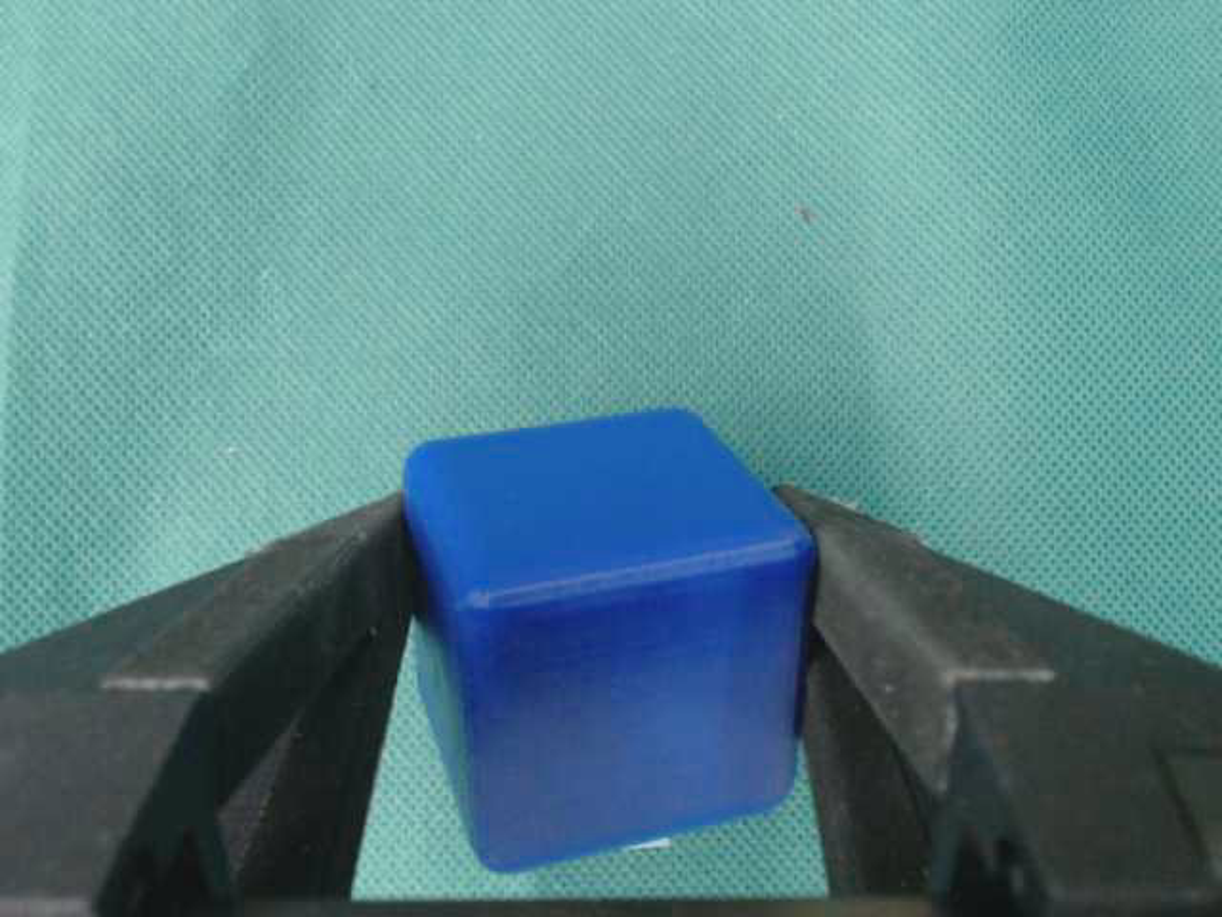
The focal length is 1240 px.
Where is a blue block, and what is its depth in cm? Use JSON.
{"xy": [610, 640], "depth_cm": 12.7}
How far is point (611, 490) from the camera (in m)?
0.139
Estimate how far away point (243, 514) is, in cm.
19.1
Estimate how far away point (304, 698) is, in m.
0.108
